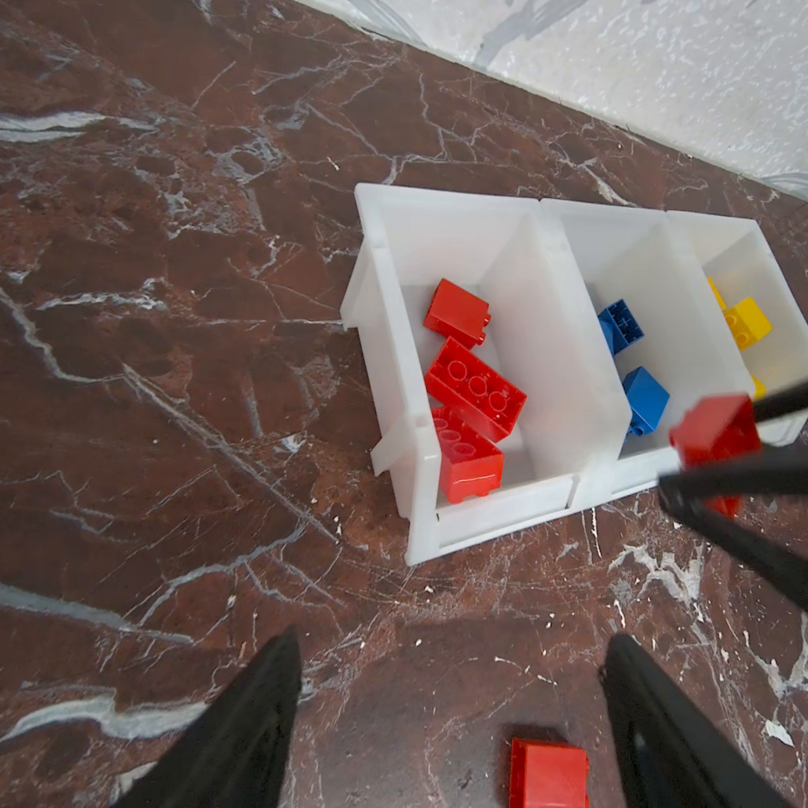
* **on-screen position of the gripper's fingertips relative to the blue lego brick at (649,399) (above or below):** below
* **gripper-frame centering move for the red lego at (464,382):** 1.2 cm right, 3.5 cm down
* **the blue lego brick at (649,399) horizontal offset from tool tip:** 14.9 cm right
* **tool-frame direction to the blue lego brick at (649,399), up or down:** down
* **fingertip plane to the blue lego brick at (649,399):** 23.7 cm
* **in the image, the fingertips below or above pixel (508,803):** above
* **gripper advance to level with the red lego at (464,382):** 20.9 cm
